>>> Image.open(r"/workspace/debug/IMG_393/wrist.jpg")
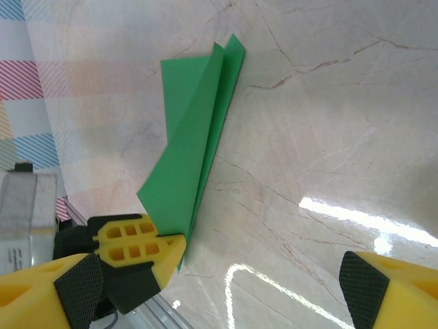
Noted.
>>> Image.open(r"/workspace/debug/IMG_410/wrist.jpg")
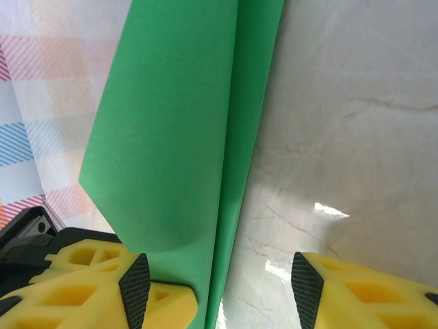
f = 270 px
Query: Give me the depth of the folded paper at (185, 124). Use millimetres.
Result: 82
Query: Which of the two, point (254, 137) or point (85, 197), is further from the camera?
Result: point (85, 197)
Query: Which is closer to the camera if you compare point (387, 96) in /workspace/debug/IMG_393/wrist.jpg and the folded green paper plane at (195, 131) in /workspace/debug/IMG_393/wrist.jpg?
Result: point (387, 96) in /workspace/debug/IMG_393/wrist.jpg
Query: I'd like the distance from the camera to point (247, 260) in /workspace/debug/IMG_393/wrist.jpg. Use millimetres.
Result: 185
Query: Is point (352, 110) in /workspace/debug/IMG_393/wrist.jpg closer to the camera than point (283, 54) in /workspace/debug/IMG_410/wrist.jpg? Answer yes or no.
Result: no
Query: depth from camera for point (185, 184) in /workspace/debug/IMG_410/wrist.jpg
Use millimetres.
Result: 90
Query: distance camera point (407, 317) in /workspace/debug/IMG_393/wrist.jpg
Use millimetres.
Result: 62
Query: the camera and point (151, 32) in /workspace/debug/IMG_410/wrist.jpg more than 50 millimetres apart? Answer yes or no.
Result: yes
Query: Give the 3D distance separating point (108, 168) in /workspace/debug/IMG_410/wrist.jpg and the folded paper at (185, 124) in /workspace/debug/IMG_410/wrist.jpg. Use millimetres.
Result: 27
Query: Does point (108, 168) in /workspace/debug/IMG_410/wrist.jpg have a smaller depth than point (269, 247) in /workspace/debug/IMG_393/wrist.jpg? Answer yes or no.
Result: yes
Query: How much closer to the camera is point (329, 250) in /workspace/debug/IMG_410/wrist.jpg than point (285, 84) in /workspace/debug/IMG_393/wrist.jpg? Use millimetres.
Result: 37
